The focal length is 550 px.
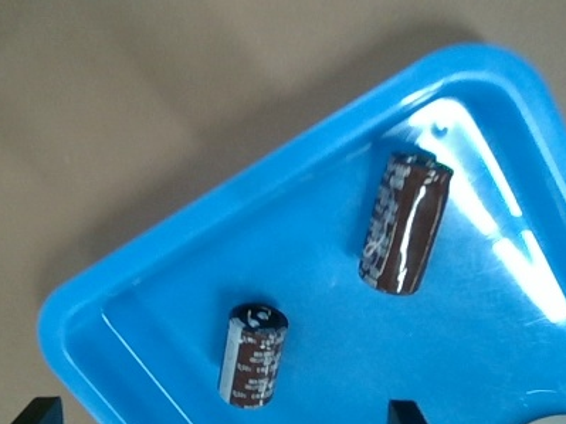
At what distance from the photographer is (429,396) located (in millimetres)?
306

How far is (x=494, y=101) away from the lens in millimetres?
236

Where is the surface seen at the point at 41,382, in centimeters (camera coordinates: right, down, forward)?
(-14.0, 9.9, 31.1)

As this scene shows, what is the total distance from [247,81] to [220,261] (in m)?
0.091

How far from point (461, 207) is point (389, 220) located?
0.047 meters

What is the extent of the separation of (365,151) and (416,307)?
88 mm

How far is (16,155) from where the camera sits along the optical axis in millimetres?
268

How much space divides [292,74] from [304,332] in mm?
134

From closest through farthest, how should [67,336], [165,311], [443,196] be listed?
[443,196] → [67,336] → [165,311]

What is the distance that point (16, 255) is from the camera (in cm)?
28.5

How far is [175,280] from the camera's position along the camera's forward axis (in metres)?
0.285

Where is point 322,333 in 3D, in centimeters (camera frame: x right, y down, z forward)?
(2.1, 6.5, 29.4)

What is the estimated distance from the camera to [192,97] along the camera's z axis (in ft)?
0.845

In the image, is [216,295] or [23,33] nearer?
[23,33]

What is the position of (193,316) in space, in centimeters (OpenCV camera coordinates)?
(-4.8, 5.6, 29.2)

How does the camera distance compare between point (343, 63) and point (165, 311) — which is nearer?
point (343, 63)

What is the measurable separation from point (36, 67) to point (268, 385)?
0.191 metres

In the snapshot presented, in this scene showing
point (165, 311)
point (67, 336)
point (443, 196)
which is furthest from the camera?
point (165, 311)

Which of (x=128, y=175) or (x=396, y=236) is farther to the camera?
(x=128, y=175)

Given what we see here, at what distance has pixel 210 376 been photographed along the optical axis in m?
0.304

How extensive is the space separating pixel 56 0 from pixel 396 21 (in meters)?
0.153

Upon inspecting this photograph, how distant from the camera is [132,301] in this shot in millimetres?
289

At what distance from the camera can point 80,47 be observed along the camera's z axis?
0.251 metres
